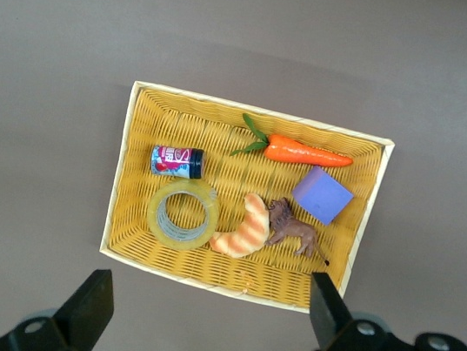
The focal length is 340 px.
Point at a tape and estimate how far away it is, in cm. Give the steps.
Pixel: (181, 239)
Edges: (147, 214), (218, 214)
Apparent size = 218 - 147 = 71 px
Real size: about 11.1 cm
Distance from the camera = focal length * real size / apparent size = 340 * 11.1 / 71 = 53.2 cm
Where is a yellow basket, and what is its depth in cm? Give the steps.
Pixel: (166, 116)
Edges: (116, 171), (362, 230)
Apparent size = sqrt((362 - 116)^2 + (230 - 171)^2) = 253 px
Real size: about 38.2 cm
Distance from the camera = focal length * real size / apparent size = 340 * 38.2 / 253 = 51.3 cm
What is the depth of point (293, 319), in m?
0.593
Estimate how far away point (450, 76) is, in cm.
52.8
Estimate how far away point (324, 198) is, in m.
0.502
